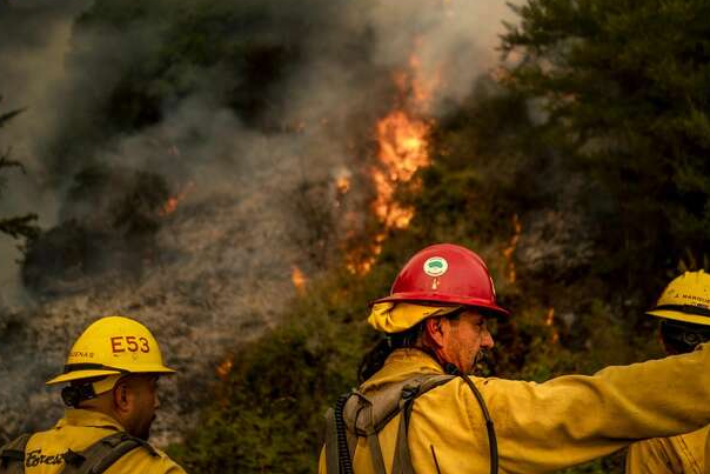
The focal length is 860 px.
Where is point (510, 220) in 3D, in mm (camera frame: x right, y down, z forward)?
(2325, -245, 12746)

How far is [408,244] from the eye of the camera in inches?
502

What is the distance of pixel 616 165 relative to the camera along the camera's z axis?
35.1 feet

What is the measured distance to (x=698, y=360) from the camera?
2.05m

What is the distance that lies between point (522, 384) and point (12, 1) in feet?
117

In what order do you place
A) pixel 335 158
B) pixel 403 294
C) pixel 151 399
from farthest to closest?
pixel 335 158
pixel 151 399
pixel 403 294

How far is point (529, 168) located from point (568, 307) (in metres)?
2.99

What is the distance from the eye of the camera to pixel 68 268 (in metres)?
15.0

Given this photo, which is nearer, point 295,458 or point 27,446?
point 27,446

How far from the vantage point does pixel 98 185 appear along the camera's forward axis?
57.2ft

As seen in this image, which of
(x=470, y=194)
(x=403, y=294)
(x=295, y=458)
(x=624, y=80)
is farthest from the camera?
(x=470, y=194)

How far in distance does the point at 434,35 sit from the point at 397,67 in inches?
46.2

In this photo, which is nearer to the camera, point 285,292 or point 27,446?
point 27,446

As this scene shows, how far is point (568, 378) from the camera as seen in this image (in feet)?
7.21

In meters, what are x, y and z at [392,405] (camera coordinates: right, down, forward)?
(0.10, 0.47, 2.40)

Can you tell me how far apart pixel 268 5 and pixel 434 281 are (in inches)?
830

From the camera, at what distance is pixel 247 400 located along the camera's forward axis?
32.3 feet

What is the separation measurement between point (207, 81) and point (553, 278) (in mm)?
10975

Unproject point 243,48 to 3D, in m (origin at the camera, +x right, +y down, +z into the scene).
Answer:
(-2.61, -4.44, 20.49)

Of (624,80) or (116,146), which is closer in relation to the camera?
(624,80)

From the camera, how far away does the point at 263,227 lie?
14405 millimetres

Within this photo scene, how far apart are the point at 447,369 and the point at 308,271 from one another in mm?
10648

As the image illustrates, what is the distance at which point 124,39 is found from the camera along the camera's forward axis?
78.8 feet
